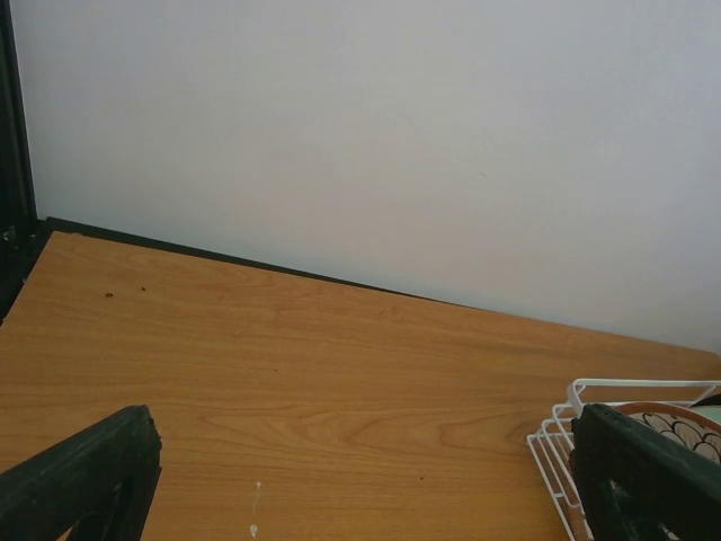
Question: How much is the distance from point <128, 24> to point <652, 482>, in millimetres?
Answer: It comes to 446 millimetres.

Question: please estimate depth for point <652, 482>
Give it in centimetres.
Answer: Around 6.9 centimetres.

